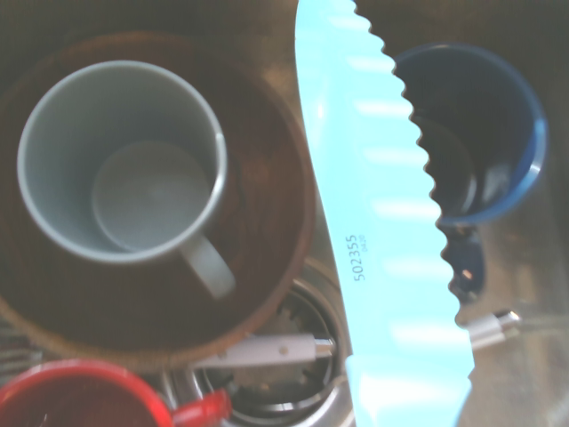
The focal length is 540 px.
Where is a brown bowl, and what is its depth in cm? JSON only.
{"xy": [266, 213], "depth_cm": 32.6}
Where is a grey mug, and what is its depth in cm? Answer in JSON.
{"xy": [124, 165], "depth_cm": 32.7}
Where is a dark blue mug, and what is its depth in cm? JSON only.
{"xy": [471, 134], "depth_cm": 33.0}
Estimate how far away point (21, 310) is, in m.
0.276
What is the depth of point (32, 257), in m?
0.301
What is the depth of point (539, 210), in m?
0.337
